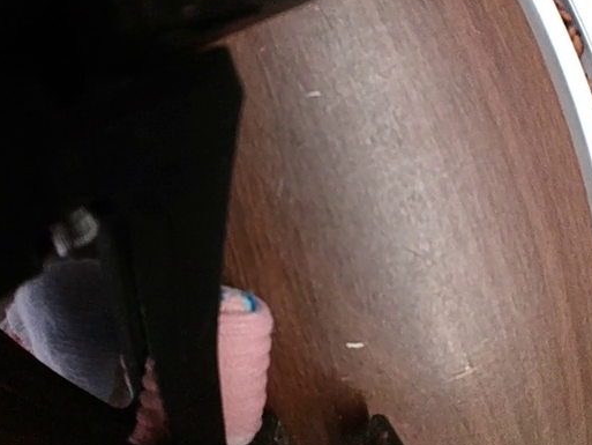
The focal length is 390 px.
A string stretched from the surface at column 107, row 341 to the pink roll at pixel column 242, row 362 would measure 30mm.
Of the pink roll at pixel column 242, row 362 and the surface at column 517, row 39, nearest the camera position is the pink roll at pixel column 242, row 362.
The surface at column 420, row 67 lies at roughly 97mm from the camera.
Between the surface at column 299, row 355 and the surface at column 107, row 341, the one that comes first in depth is the surface at column 107, row 341.
The image puts the surface at column 396, row 134 at a depth of 97mm.
From the viewpoint of this photo, the surface at column 583, row 143 is 98mm away.
Along the camera's viewing axis, the surface at column 255, row 242 is 97mm out.
